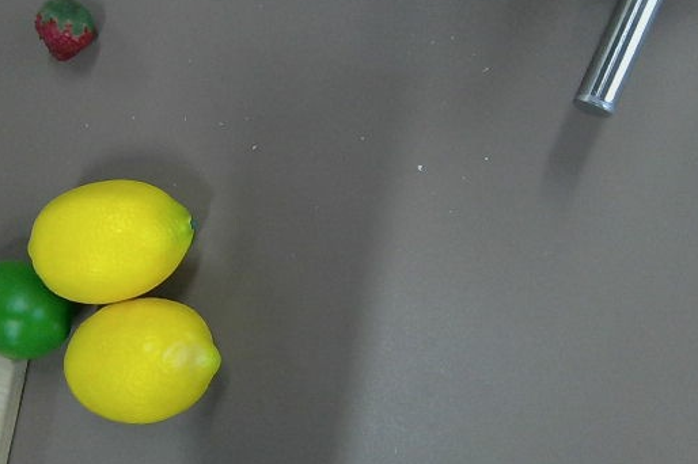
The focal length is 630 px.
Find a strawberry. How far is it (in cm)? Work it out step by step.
Position in the image: (64, 25)
Edges: (43, 40), (87, 10)
Size in pixels = √((87 - 43)² + (40 - 10)²) = 53 px
True size ≈ 3.0 cm
Depth = focal length × true size / size in pixels = 630 × 3.0 / 53 = 35.7 cm
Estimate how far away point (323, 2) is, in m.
0.362
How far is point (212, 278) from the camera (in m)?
0.376
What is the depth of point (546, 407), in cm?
34.9
